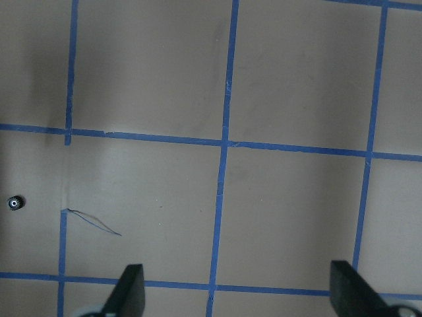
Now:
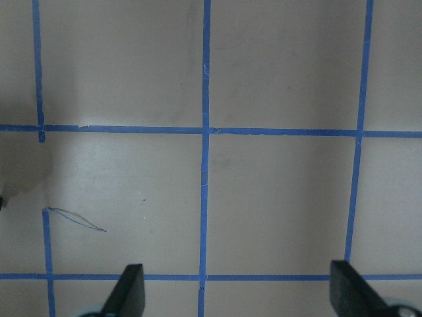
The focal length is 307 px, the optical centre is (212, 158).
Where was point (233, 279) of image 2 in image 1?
[242, 290]
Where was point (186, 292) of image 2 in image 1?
[196, 301]
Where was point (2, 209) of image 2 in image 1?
[21, 208]
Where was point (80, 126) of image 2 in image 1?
[105, 132]
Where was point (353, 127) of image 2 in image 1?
[363, 148]
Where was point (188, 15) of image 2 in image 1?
[215, 36]
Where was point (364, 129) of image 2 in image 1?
[373, 150]
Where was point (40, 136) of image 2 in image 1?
[66, 139]
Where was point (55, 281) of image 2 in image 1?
[66, 283]
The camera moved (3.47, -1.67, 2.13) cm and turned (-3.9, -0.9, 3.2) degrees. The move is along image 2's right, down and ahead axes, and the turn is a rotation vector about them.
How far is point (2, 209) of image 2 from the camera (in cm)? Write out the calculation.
Match in image 1: (21, 208)
Lens distortion: small
Corrected for the turn = (21, 208) rotated by (3.9, 0.9, -3.2) degrees = (32, 197)
Parallax in x = 32 - 2 = 30 px
Pixels from centre = 32 - 212 = -180 px
Depth = (focal length · move right - pixels from centre · move ahead) / parallax = (307 · 3.47 - (-180) · 2.13) / 30 = (1065.29 - (-383.4)) / 30 = 1448.69 / 30 = 48.3 cm
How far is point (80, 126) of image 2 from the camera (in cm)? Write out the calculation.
Match in image 1: (105, 132)
Lens distortion: small
Corrected for the turn = (105, 132) rotated by (3.9, 0.9, -3.2) degrees = (108, 117)
Parallax in x = 108 - 80 = 28 px
Pixels from centre = 108 - 212 = -104 px
Depth = (focal length · move right - pixels from centre · move ahead) / parallax = (307 · 3.47 - (-104) · 2.13) / 28 = (1065.29 - (-221.52)) / 28 = 1286.81 / 28 = 46.0 cm
